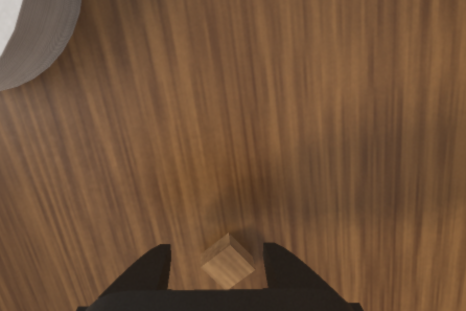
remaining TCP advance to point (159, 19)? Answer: 0.023 metres.
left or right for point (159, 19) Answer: Left.
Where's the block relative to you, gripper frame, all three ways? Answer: 0.006 metres right, 0.015 metres down and 0.008 metres forward.
